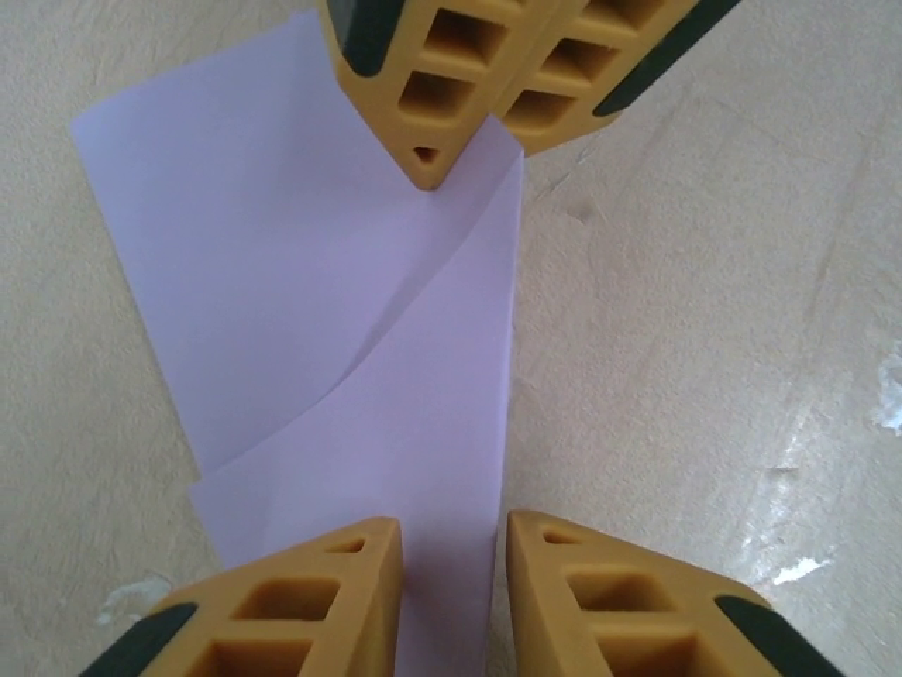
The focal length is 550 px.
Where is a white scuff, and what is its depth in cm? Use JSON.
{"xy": [136, 598], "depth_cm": 11.1}
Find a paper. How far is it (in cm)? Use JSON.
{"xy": [324, 302], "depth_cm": 12.9}
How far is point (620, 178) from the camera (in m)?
0.135
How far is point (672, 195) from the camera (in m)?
0.133
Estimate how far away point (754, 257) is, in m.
0.127
